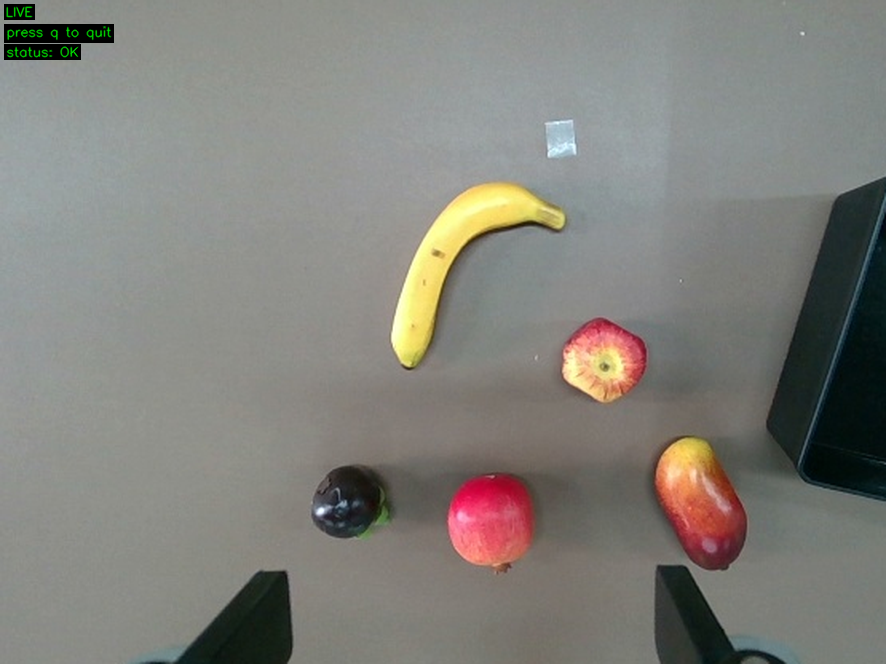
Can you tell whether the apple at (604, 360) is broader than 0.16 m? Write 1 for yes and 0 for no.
0
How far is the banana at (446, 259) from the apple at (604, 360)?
0.153 m
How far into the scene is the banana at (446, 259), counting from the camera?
0.512 m
